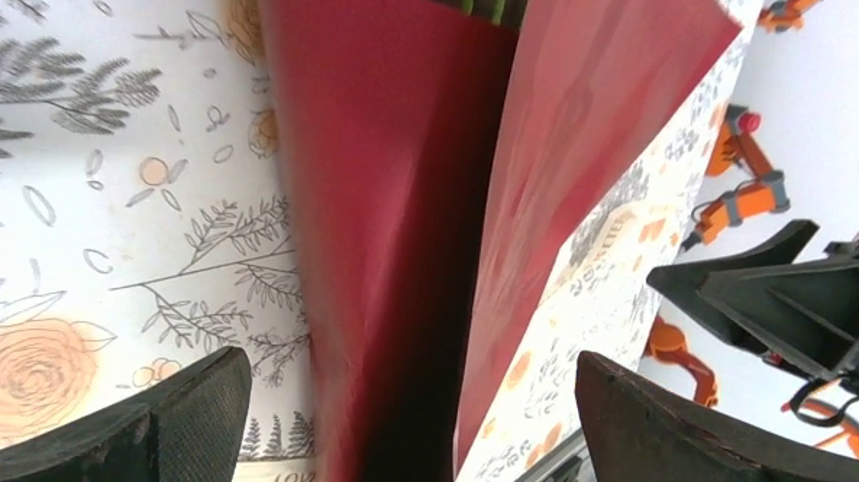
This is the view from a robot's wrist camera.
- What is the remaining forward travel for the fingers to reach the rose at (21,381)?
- 0.3 inches
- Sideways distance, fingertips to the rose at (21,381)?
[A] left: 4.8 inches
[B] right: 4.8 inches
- A
